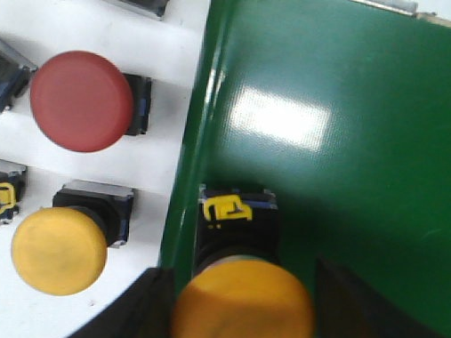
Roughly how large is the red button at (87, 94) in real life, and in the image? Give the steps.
True span ≈ 3.8 cm
Edge pixels: (47, 136), (115, 67)
Apparent span = √((115 - 47)² + (136 - 67)²) = 97 px
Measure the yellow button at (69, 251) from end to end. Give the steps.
True span ≈ 3.7 cm
Edge pixels: (12, 251), (106, 251)
Apparent span = 106 - 12 = 94 px
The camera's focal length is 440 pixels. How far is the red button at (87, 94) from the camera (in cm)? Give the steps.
Depth = focal length · true span / apparent span = 440 · 3.8 / 97 = 17.2 cm
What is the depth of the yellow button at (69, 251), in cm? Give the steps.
Depth = focal length · true span / apparent span = 440 · 3.7 / 94 = 17.3 cm
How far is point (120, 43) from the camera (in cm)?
23.2
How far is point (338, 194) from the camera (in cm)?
18.9
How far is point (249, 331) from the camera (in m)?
0.112
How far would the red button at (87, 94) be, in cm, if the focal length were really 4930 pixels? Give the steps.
Depth = focal length · true span / apparent span = 4930 · 3.8 / 97 = 193.1 cm
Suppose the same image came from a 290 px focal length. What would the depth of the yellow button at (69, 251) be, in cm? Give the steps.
Depth = focal length · true span / apparent span = 290 · 3.7 / 94 = 11.4 cm
